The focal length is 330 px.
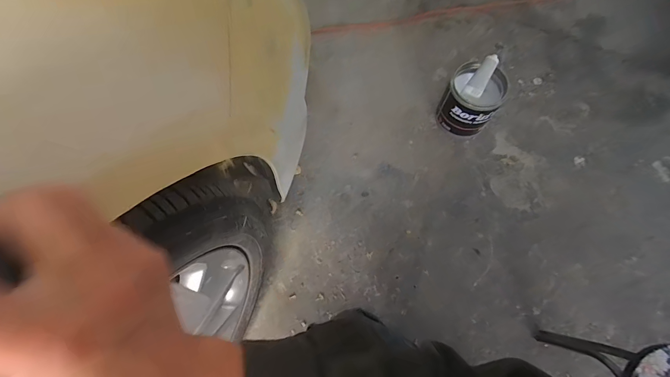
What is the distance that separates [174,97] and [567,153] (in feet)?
3.562

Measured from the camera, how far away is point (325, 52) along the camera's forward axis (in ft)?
3.323

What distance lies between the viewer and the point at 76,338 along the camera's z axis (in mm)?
122

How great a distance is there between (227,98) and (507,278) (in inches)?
32.19

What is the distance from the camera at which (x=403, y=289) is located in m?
0.808

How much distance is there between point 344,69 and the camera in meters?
1.019

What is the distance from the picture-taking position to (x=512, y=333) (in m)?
0.792

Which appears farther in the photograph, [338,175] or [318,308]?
[338,175]

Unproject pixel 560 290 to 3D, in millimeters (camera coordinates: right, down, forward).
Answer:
(561, 254, 811)

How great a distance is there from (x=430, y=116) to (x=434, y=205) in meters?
0.290

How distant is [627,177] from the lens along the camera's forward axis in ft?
2.928

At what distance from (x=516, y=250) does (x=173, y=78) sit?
0.890m

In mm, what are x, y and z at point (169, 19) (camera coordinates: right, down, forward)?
(-128, -131, 252)

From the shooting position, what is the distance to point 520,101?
1.075 m

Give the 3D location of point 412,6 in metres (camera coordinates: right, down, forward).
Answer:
(0.281, -0.660, 1.180)

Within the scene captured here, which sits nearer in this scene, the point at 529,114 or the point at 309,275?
the point at 309,275

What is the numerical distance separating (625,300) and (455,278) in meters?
0.405

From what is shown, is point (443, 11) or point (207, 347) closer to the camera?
point (207, 347)

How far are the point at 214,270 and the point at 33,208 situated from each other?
386mm

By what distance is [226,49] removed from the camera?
31.6 centimetres

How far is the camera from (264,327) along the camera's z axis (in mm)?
790

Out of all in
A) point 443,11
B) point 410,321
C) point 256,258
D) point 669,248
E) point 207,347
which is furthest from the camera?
point 443,11

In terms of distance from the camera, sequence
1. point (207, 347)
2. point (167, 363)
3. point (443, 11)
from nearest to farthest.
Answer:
point (167, 363) → point (207, 347) → point (443, 11)
